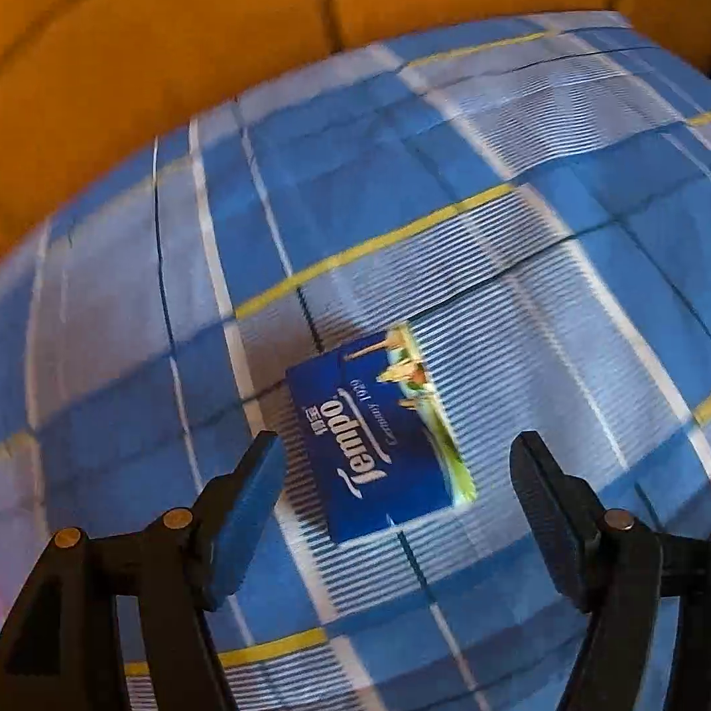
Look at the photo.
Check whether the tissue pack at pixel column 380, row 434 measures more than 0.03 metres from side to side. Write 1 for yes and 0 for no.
1

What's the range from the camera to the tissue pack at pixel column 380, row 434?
13.6 centimetres

